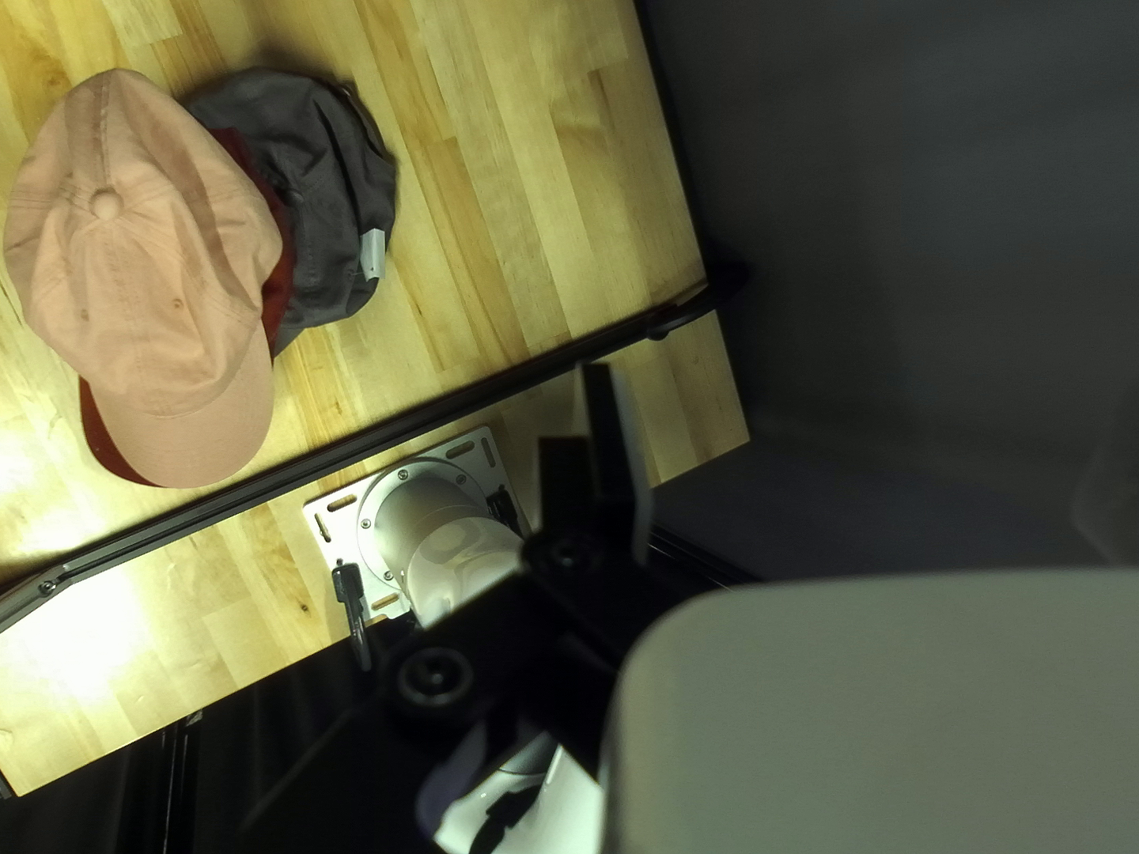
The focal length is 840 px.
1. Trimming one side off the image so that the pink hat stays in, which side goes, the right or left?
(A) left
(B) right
B
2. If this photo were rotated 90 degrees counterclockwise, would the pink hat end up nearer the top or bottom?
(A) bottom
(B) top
A
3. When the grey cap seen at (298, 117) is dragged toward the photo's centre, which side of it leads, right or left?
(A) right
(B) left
A
